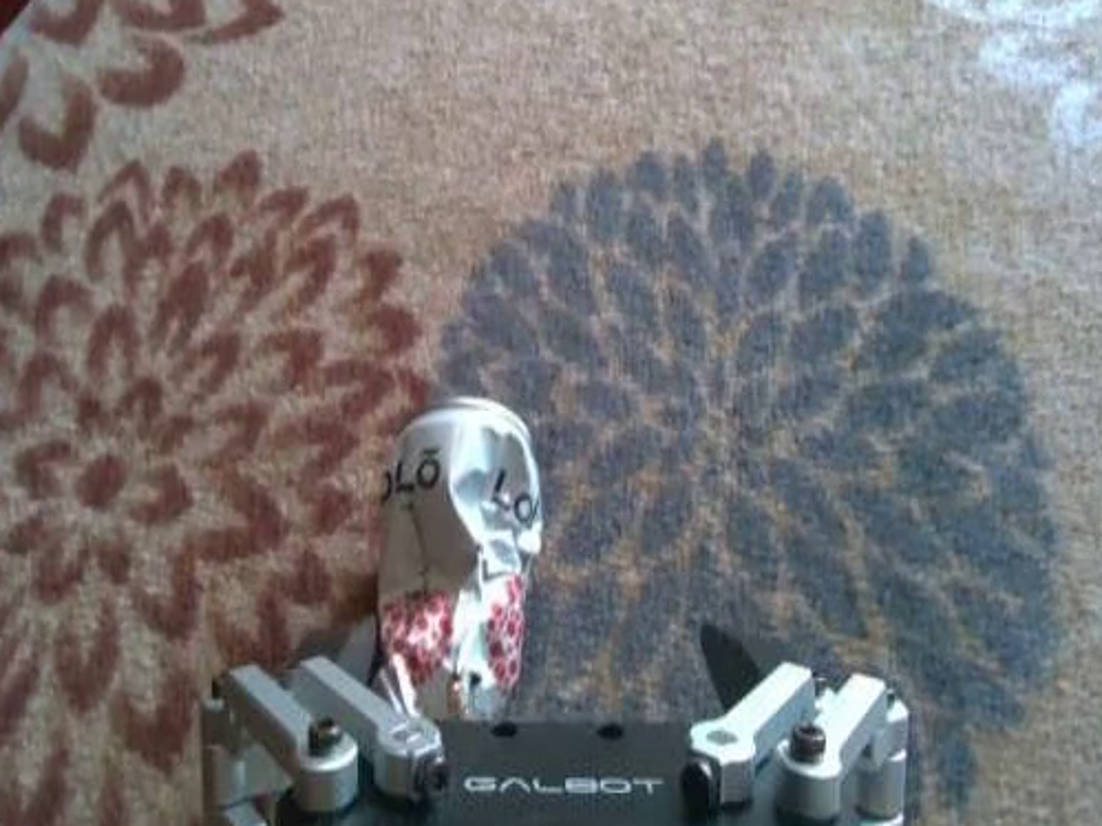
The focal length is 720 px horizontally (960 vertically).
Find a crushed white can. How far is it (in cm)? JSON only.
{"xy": [462, 504], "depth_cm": 23.5}
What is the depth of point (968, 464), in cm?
28.0
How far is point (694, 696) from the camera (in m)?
0.250
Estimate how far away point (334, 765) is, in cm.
12.9
